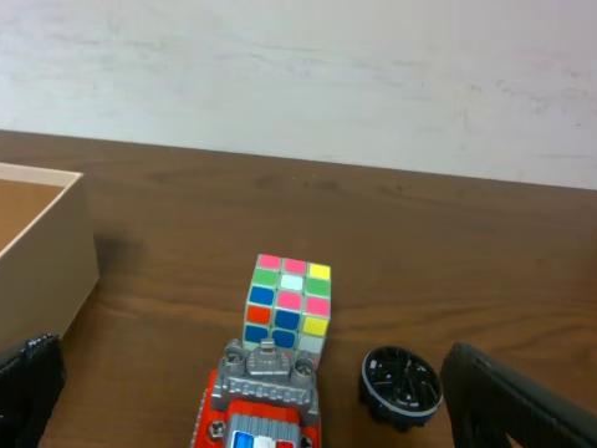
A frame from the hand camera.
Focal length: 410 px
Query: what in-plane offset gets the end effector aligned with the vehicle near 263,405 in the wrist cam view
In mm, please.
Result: right by 6; down by 87
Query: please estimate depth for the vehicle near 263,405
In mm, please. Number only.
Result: 191
